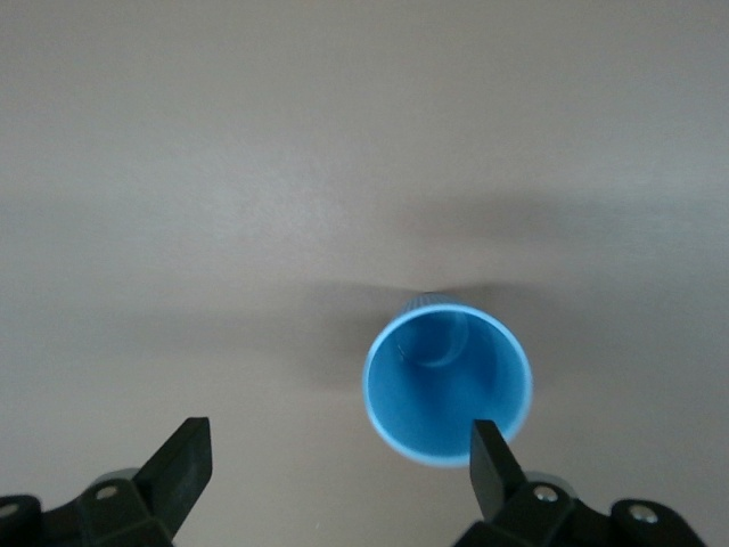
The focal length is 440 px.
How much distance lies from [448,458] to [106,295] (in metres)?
0.268

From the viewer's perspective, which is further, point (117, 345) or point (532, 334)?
point (117, 345)

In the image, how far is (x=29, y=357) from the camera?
336 millimetres

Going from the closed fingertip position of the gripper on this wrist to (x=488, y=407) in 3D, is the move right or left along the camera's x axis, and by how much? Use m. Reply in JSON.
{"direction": "right", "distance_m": 0.077}

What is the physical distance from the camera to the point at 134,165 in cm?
30.8

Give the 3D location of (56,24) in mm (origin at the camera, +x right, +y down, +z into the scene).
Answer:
(-211, -172, 297)

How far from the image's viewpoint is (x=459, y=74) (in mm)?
285

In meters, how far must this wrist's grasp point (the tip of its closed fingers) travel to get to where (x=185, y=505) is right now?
0.056

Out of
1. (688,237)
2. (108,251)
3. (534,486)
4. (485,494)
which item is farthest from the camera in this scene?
(108,251)

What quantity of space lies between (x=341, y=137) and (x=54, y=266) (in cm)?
23.2

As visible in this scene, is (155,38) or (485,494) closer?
(485,494)

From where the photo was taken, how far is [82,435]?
34.3cm

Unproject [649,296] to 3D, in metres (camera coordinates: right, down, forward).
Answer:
(0.192, 0.013, 0.299)

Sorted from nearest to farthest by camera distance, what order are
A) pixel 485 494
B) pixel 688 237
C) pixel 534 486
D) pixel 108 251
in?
pixel 534 486
pixel 485 494
pixel 688 237
pixel 108 251

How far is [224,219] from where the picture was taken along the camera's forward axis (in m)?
0.310

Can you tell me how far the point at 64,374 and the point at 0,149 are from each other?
16.9 cm

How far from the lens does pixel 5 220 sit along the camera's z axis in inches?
12.60

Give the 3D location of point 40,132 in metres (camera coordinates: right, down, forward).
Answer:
(-0.231, -0.103, 0.309)

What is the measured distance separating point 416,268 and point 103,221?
22.7 cm

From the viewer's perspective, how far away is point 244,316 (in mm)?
320

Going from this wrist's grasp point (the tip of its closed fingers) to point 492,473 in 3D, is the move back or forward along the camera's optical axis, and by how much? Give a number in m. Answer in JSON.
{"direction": "back", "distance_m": 0.043}

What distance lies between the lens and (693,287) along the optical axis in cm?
29.6

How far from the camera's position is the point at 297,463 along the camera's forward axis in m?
0.335

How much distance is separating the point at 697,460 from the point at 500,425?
0.654 feet

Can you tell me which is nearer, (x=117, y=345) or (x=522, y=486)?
(x=522, y=486)

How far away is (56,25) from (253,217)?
183 mm

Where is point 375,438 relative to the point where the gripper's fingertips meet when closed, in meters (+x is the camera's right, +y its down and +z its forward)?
(0.016, 0.056, 0.163)
